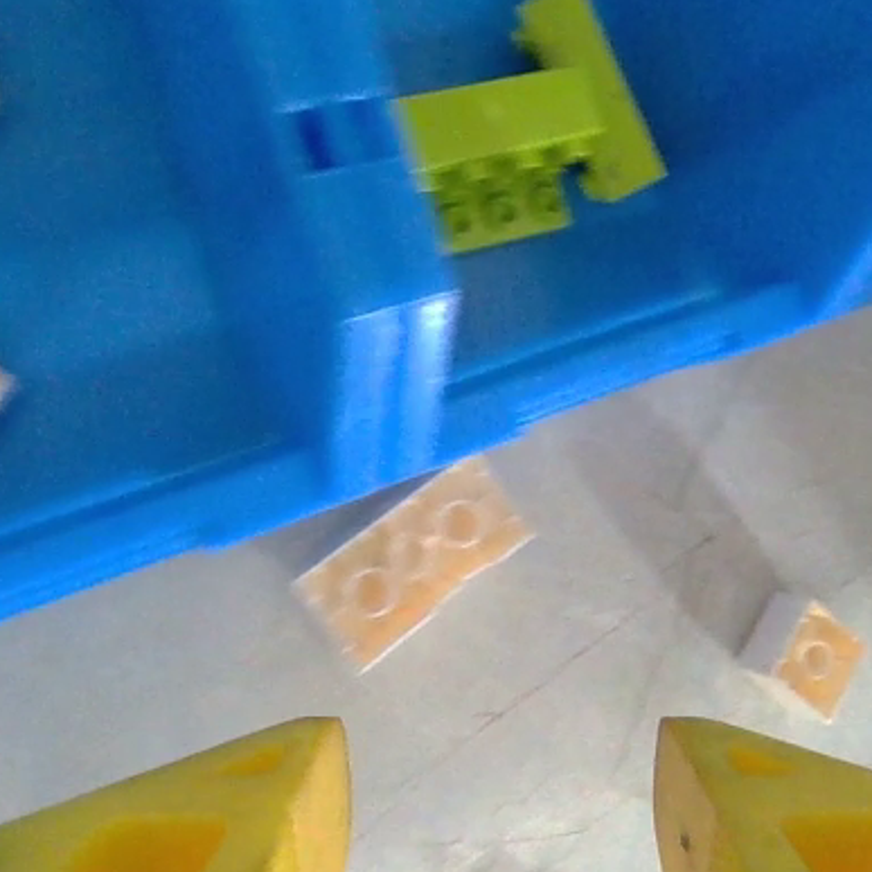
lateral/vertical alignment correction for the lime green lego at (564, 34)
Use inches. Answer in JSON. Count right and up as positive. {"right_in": 0.8, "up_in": 2.5}
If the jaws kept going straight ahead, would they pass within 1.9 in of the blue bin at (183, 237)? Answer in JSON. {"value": false}
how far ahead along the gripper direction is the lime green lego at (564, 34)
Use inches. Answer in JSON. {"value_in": 8.6}
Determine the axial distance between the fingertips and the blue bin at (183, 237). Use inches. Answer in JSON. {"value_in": 6.9}
